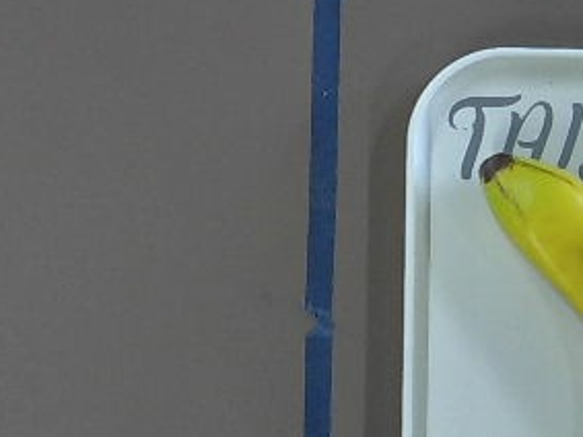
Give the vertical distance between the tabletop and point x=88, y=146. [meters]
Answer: 0.000 m.
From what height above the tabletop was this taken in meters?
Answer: 0.348 m.
